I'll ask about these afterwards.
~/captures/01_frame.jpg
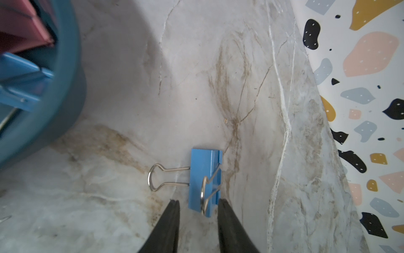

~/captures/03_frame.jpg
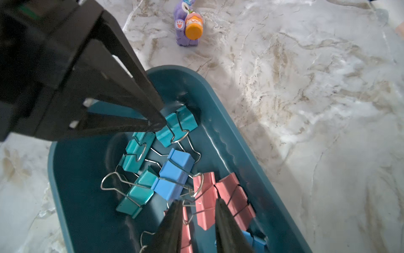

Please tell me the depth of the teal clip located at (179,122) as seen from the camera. roughly 17.5 centimeters
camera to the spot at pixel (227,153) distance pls roughly 17.6 centimeters
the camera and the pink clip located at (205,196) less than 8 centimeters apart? no
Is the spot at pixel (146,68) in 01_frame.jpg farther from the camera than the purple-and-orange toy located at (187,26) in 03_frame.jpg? no
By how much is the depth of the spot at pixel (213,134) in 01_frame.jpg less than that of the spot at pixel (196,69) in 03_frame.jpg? 6.6 centimeters
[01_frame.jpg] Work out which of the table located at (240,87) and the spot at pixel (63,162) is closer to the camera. the spot at pixel (63,162)
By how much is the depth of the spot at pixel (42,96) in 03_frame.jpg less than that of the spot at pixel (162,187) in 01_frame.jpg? 5.8 centimeters
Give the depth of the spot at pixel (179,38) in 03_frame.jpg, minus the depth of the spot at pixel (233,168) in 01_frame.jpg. 5.1 centimeters
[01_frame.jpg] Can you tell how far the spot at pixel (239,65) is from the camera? roughly 17.6 centimeters
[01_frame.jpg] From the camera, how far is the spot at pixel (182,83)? roughly 14.1 centimeters
